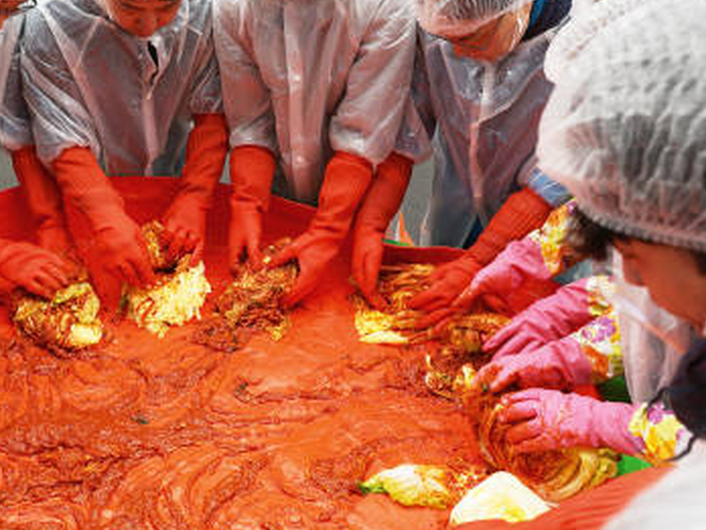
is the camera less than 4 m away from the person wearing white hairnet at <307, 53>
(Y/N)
Y
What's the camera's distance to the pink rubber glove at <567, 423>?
1.15 m
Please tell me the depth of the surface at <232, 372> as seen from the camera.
1.39 m
